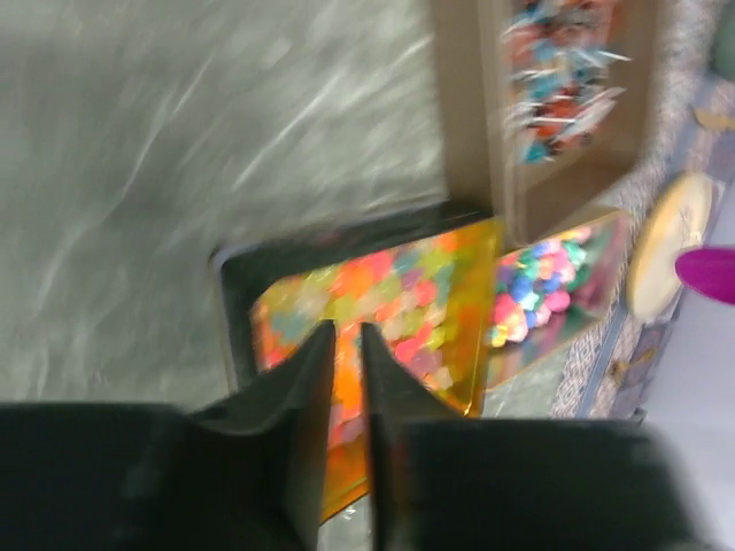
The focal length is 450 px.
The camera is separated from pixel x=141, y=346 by 0.222 meters.
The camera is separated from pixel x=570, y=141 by 0.376 meters.
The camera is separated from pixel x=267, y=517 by 0.065 meters.
